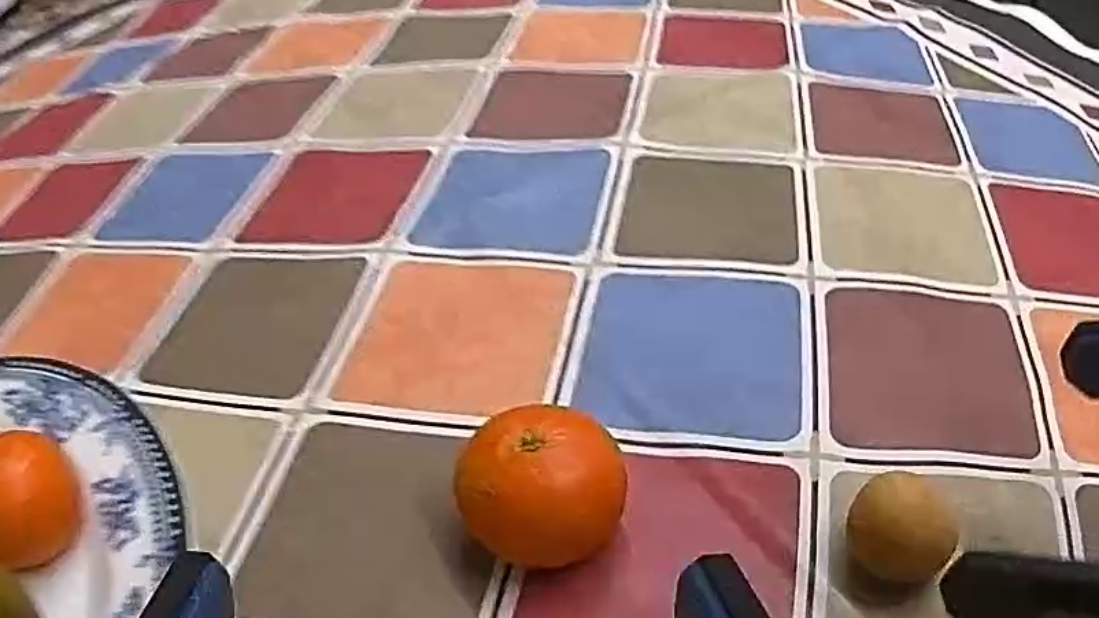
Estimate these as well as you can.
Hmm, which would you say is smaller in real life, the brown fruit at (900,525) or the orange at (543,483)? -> brown fruit
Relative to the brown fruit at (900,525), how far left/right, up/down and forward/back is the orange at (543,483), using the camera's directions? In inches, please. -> 3.2 left; 0.4 up; 0.6 forward
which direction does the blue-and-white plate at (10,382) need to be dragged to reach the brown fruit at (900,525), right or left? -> right
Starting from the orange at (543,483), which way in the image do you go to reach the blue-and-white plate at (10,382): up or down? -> up
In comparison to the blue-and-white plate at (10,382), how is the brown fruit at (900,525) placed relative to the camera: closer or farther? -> closer
